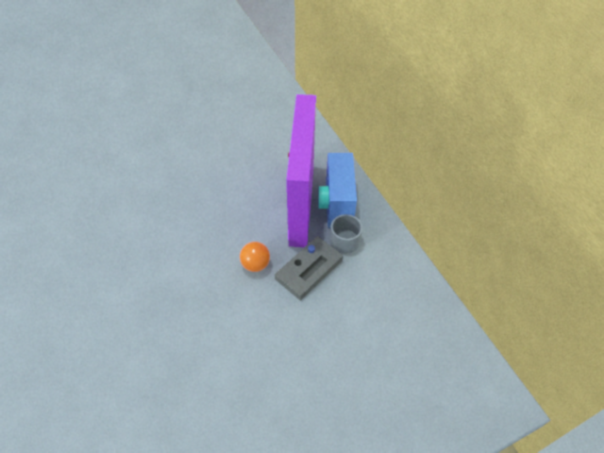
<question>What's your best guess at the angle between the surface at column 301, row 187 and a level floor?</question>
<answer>Around 90°.</answer>
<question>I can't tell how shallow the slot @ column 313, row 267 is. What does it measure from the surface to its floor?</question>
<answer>Around 1.1 cm.</answer>
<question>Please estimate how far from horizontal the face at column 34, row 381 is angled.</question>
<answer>Around 0°.</answer>
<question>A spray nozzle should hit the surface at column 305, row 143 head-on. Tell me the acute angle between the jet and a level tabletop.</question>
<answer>Around 90°.</answer>
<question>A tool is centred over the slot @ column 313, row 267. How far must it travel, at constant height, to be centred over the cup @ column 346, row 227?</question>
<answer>Around 7.3 cm.</answer>
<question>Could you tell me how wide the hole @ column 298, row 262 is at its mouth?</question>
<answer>Around 1.1 cm.</answer>
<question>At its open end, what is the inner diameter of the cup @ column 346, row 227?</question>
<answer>Around 4.0 cm.</answer>
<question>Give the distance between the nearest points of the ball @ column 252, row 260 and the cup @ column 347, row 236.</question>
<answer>Around 9.3 cm.</answer>
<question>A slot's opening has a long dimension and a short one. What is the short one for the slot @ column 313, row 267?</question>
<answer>Around 1.2 cm.</answer>
